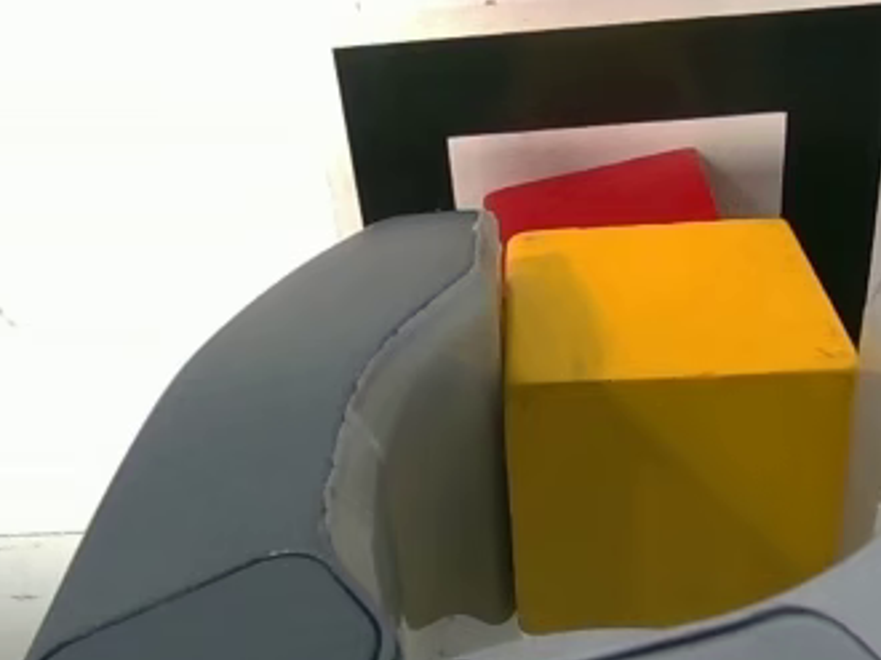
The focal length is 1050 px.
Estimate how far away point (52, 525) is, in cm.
24.4
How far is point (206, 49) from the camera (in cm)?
18.2
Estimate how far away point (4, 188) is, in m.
0.197
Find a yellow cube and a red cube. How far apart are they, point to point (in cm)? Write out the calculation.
Yellow cube: at (679, 412), depth ≈ 11.2 cm
Red cube: at (604, 191), depth ≈ 18.7 cm
Difference in the image plane ≈ 3.3 cm
Depth difference = 18.7 - 11.2 = 7.5 cm
Total distance = sqrt(difference in the image plane^2 + depth difference^2) = sqrt(3.3^2 + 7.5^2) = 8.2 cm
